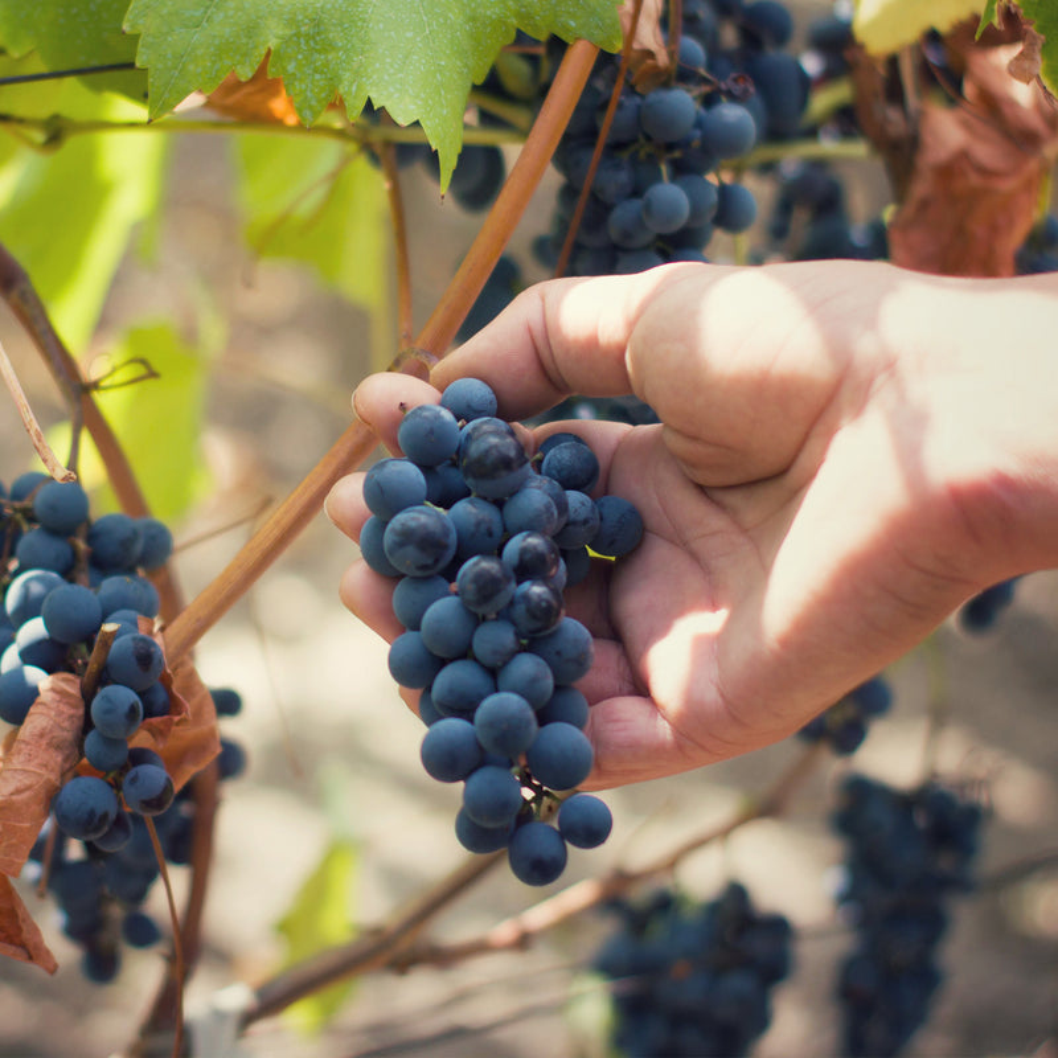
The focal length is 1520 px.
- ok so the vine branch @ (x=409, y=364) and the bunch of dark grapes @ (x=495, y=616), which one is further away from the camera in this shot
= vine branch
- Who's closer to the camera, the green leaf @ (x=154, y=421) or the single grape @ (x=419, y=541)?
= single grape
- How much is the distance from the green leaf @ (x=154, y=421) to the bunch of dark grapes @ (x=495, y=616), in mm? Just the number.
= 246
